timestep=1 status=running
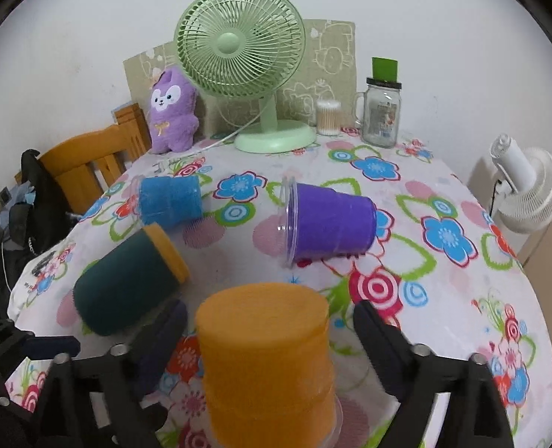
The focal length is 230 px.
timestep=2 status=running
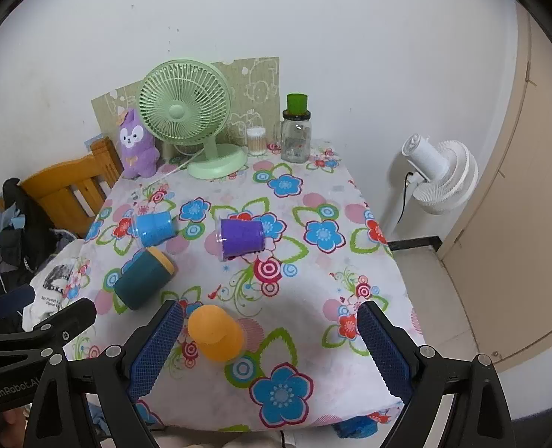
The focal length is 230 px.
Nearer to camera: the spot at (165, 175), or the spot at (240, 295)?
It looks like the spot at (240, 295) is nearer.
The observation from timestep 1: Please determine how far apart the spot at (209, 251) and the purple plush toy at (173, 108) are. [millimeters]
They're about 403 millimeters apart.
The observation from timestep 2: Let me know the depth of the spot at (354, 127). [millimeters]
It's 726 millimeters away.
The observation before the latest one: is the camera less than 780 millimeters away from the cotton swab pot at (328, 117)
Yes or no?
Yes.
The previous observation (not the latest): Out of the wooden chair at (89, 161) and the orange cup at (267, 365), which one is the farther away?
The wooden chair is more distant.
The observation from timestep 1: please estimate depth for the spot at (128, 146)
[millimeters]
Somewhere near 556 millimeters.
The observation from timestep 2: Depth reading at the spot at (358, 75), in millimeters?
It's about 585 millimeters away.
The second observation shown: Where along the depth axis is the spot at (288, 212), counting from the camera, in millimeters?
503 millimeters, roughly.
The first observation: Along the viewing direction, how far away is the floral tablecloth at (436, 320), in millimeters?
Roughly 151 millimeters.
